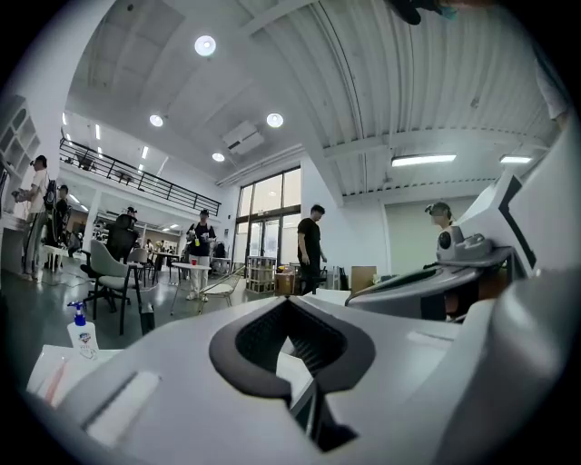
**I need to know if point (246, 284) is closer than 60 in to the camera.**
Nope.

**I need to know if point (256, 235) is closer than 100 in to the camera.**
Nope.

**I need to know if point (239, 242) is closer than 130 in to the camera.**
Nope.

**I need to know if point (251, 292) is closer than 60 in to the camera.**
Nope.

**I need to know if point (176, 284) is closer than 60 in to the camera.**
Nope.

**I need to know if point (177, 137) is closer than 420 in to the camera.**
Yep.

